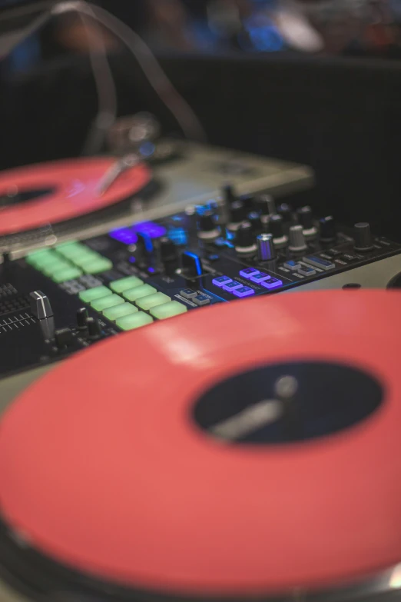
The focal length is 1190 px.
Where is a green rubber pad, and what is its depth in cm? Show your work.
Location: (168, 310)
Opposite edges: (150, 313), (187, 307)
Size in the image = √((187 − 150)² + (313 − 307)²) = 37 px
Real size ≈ 2.5 cm
Depth = focal length × real size / size in the image = 1190 × 2.5 / 37 = 80.4 cm
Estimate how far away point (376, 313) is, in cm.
73.6
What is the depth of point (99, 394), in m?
0.702
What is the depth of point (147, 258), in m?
0.915
